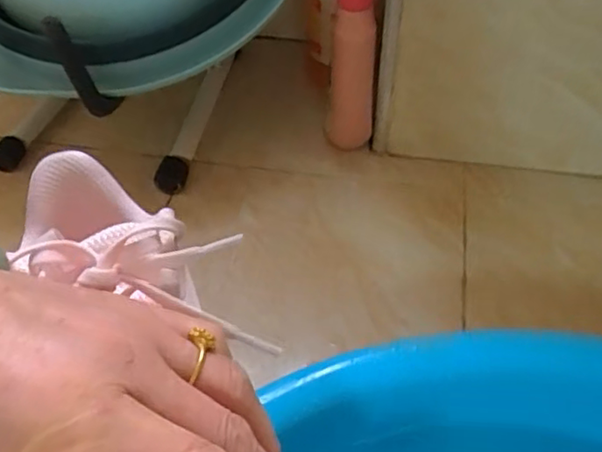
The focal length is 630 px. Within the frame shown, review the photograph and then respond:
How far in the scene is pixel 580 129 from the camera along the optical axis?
0.653 m

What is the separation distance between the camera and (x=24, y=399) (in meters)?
0.170

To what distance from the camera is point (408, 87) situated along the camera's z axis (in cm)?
63.9

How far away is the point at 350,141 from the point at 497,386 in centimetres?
41.9

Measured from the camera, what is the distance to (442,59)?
60.4 cm

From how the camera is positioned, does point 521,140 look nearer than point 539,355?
No

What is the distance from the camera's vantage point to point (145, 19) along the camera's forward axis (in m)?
0.541

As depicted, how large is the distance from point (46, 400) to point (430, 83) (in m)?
0.533

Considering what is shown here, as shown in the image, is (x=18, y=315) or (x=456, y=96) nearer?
(x=18, y=315)

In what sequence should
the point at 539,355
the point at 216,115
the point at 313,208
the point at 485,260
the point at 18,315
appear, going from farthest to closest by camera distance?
1. the point at 216,115
2. the point at 313,208
3. the point at 485,260
4. the point at 539,355
5. the point at 18,315

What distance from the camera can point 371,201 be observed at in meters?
0.665

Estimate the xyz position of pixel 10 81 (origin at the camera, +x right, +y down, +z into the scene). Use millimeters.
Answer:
(-270, -135, 564)

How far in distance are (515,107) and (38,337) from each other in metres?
0.563

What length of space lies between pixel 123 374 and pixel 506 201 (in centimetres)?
53.5

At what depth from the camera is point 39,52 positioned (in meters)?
0.536

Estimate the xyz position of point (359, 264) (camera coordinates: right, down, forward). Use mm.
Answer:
(54, 35, 602)

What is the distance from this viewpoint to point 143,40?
0.541 m

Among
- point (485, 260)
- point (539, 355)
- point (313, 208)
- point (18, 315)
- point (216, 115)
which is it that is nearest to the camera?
point (18, 315)

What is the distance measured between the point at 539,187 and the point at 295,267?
0.874 feet

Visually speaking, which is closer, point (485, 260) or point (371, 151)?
point (485, 260)

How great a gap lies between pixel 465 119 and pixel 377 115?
9.0 cm

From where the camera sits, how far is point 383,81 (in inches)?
25.54

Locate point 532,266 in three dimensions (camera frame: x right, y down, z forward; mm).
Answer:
(207, 36, 590)
